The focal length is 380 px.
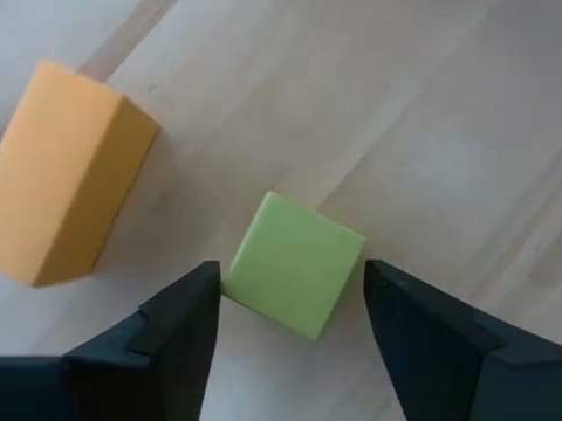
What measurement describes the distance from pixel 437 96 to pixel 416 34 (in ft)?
0.074

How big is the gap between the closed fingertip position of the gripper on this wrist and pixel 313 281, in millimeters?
14

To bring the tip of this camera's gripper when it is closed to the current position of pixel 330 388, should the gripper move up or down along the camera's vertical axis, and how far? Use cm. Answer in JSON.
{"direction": "down", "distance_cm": 3.8}

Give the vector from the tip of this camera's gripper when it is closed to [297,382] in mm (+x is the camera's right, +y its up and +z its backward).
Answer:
(1, -36, -14)

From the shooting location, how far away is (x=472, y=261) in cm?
12.4

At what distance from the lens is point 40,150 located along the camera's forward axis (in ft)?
0.342

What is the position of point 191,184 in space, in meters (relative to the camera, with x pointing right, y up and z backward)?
(-0.031, 0.009, -0.130)

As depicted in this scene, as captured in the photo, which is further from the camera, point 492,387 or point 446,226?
point 446,226

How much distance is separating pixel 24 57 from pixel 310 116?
0.109 m

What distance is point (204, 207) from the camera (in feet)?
0.423

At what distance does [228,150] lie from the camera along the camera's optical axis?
130 mm

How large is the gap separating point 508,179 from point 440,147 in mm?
24

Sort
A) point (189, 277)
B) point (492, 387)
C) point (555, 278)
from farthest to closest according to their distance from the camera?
point (555, 278) > point (189, 277) > point (492, 387)

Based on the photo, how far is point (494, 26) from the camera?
129 millimetres

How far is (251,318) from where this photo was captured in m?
0.126

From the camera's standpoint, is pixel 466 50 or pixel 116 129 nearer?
pixel 116 129

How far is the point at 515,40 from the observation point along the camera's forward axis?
5.04 inches

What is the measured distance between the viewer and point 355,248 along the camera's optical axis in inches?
3.86

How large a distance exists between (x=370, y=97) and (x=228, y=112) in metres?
0.048

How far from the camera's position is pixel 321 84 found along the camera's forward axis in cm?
13.0

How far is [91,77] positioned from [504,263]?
0.154 m

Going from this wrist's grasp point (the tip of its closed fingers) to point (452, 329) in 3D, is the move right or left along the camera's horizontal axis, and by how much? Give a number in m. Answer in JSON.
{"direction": "right", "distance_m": 0.025}

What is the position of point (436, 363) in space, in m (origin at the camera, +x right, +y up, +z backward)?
(0.029, -0.029, -0.072)

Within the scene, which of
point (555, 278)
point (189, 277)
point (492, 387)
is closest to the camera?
point (492, 387)

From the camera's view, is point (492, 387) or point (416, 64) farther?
point (416, 64)

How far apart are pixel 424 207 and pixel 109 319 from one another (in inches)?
4.45

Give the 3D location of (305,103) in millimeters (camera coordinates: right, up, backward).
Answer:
(8, 36, -130)
